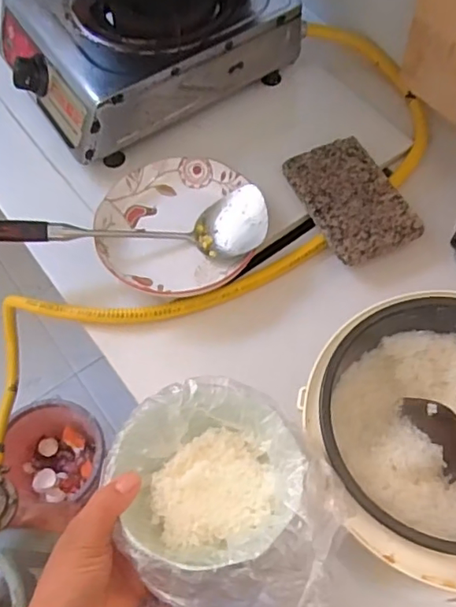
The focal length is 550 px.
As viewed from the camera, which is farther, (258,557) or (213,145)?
(213,145)

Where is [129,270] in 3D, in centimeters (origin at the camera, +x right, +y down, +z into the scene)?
(-12.1, -4.0, 69.2)

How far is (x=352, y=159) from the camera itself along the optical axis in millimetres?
750

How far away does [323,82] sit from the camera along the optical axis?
2.803 ft

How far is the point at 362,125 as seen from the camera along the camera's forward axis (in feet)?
2.676

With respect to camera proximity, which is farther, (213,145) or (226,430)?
(213,145)

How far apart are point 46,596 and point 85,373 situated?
1217 millimetres

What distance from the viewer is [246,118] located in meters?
0.845

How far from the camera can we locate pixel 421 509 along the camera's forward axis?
41.8 centimetres

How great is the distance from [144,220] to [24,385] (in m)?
1.033

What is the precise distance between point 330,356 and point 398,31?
2.006 feet

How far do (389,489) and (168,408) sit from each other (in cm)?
18.7

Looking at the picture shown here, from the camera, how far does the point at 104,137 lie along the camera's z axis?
0.765 m

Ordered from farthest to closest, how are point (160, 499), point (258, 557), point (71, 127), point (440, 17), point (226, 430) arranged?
point (71, 127) > point (440, 17) > point (226, 430) > point (160, 499) > point (258, 557)

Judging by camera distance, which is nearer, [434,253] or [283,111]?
[434,253]

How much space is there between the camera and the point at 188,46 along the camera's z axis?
0.755 m

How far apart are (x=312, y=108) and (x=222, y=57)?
15.2 centimetres

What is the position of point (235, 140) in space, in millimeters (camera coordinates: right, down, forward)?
(11, -236, 827)

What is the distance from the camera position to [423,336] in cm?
49.8

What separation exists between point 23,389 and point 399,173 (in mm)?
1244

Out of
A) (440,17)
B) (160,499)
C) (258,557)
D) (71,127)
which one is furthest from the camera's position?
(71,127)

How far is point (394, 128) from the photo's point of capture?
0.807 m

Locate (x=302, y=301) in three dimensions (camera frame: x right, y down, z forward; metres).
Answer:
(0.093, -0.001, 0.690)
